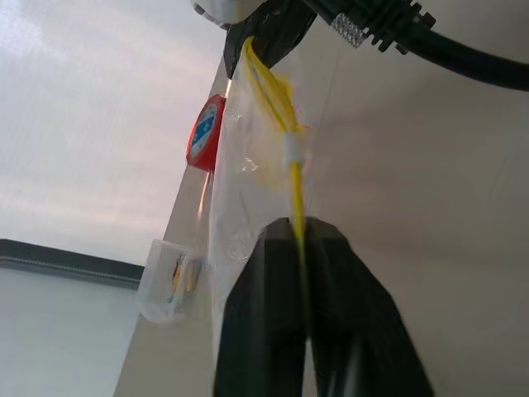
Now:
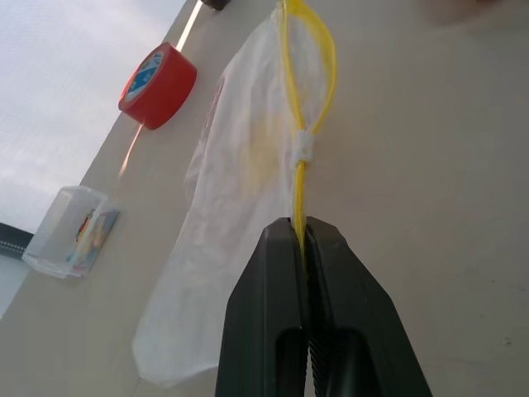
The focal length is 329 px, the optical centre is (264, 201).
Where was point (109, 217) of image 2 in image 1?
[195, 263]
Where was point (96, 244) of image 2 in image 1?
[188, 289]
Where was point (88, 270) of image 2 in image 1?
[186, 312]
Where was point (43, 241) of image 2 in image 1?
[147, 287]
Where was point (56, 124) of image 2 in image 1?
[141, 169]
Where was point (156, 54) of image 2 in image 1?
[210, 106]
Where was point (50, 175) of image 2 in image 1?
[143, 214]
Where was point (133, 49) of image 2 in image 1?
[191, 85]
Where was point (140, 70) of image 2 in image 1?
[199, 122]
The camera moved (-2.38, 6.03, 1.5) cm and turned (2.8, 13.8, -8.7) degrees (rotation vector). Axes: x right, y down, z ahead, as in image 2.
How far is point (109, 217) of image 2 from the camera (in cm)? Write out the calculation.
Match in image 1: (195, 263)
Lens distortion: small
With the camera's turn undone = (195, 263) rotated by (-2.8, -13.8, 8.7) degrees = (94, 267)
Disparity in y = 267 - 217 = 50 px
Pixels from centre = 267 - 201 = 66 px
Depth = (focal length * move down - pixels from centre * move ahead) / disparity = (329 * 6.03 - 66 * 1.5) / 50 = (1983.87 - 99) / 50 = 1884.87 / 50 = 37.7 cm
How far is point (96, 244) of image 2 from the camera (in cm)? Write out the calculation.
Match in image 1: (188, 289)
Lens distortion: small
With the camera's turn undone = (188, 289) rotated by (-2.8, -13.8, 8.7) degrees = (80, 296)
Disparity in y = 296 - 244 = 52 px
Pixels from centre = 296 - 201 = 95 px
Depth = (focal length * move down - pixels from centre * move ahead) / disparity = (329 * 6.03 - 95 * 1.5) / 52 = (1983.87 - 142.5) / 52 = 1841.37 / 52 = 35.4 cm
